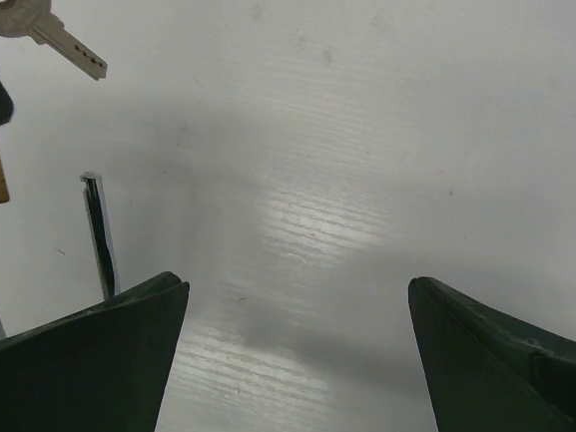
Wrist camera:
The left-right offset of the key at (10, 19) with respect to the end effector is 0.07 m left.
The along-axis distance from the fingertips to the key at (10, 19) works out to 0.02 m.
